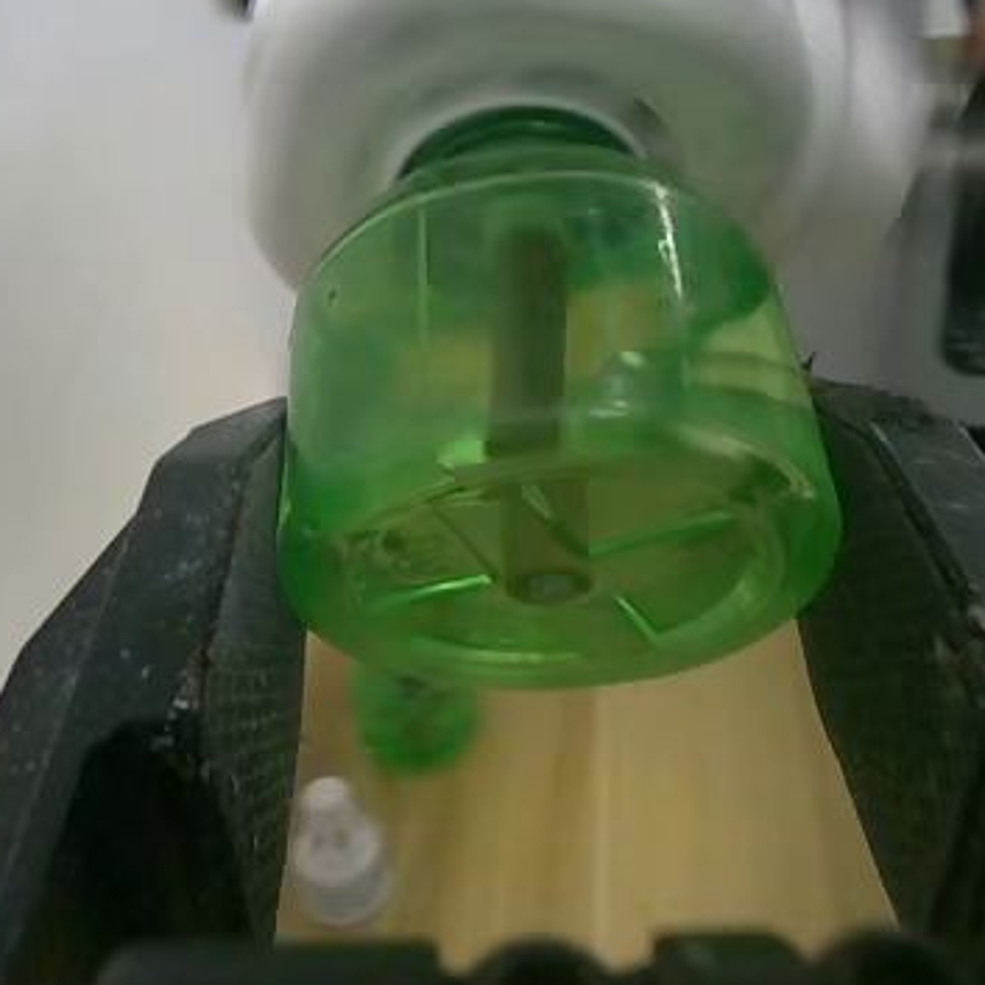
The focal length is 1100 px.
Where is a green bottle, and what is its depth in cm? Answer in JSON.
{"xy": [556, 464], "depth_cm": 7.1}
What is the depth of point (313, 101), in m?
0.09
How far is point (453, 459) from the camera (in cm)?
7.1
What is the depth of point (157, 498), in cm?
7.7
